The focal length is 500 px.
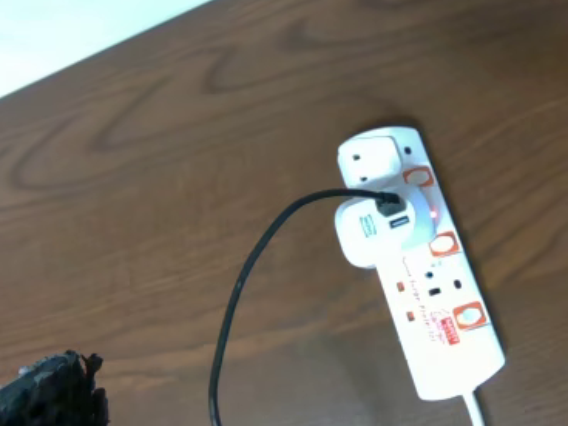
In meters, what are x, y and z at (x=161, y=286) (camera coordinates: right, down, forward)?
(-0.110, 0.066, 0.467)

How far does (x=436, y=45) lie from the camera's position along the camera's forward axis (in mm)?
418

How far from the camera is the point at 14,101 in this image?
1.901 ft

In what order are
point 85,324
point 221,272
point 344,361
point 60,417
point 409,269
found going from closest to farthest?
point 60,417 → point 409,269 → point 344,361 → point 221,272 → point 85,324

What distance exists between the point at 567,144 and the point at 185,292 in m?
0.340

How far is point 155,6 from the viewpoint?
50.9cm

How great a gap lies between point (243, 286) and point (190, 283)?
52 mm

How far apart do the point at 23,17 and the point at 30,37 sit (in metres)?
0.029

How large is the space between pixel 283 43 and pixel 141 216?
21.3 centimetres

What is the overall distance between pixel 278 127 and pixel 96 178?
198mm

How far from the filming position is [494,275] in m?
0.367

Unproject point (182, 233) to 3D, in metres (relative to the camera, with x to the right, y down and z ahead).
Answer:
(-0.091, 0.019, 0.469)

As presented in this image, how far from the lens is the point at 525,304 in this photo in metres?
0.355

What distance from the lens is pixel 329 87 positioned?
446mm

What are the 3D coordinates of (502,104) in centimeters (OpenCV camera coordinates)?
(17.7, -8.8, 38.9)

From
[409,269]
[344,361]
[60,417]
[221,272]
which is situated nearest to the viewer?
[60,417]

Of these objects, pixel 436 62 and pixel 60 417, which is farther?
pixel 436 62

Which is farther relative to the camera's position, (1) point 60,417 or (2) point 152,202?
(2) point 152,202

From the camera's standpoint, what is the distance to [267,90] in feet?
1.535

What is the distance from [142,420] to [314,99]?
1.044 feet

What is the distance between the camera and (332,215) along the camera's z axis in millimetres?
421

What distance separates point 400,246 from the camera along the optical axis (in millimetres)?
345

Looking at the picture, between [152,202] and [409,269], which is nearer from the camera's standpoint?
[409,269]
